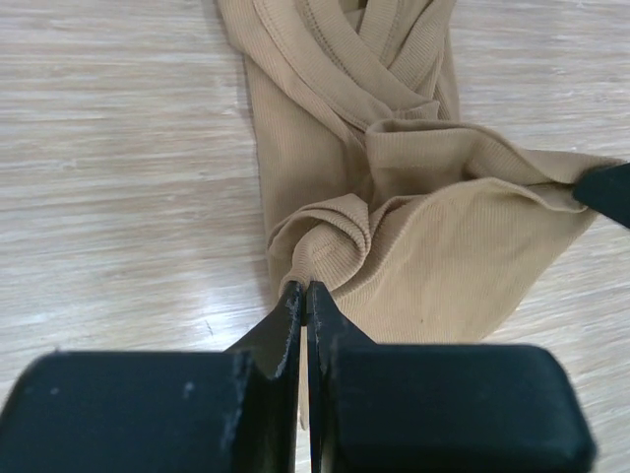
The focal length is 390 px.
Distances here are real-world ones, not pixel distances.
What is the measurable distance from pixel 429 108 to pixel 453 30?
6.5cm

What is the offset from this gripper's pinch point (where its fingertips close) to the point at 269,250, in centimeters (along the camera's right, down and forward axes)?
(-2.1, -1.2, 5.2)

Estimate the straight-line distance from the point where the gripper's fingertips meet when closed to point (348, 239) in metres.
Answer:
0.026

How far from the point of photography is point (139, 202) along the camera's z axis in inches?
8.36

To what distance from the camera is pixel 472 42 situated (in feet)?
0.850

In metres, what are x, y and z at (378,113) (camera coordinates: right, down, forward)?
(0.036, -0.072, 0.222)

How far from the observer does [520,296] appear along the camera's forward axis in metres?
0.210

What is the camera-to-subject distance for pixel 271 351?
0.258 feet

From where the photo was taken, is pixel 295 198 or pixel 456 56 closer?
pixel 295 198

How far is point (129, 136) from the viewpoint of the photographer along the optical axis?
0.676ft

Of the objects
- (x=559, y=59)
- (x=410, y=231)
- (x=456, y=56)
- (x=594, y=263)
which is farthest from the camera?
(x=594, y=263)

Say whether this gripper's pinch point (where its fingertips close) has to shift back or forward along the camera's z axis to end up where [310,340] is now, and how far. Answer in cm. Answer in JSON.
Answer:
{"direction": "back", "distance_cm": 6.2}

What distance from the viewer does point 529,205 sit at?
17.6cm

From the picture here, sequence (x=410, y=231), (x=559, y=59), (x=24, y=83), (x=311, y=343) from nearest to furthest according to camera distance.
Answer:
(x=311, y=343), (x=410, y=231), (x=24, y=83), (x=559, y=59)

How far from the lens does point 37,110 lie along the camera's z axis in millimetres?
192

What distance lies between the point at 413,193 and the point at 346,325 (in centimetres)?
11.1

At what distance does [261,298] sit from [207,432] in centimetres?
21.5

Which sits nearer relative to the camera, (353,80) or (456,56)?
(353,80)

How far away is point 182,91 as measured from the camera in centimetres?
21.0

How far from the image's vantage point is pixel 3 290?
0.199m

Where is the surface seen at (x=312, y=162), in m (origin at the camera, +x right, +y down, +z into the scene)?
(-0.002, -0.044, 0.223)

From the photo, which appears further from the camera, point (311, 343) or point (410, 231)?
point (410, 231)

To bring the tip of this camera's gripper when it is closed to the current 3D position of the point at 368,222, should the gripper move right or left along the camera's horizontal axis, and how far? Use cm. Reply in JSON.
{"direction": "right", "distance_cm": 2.6}

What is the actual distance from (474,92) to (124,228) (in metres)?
0.242

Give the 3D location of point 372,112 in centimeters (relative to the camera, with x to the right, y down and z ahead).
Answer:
(3.2, -7.2, 22.1)

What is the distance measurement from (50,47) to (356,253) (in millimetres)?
182

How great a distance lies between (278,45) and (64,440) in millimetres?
208
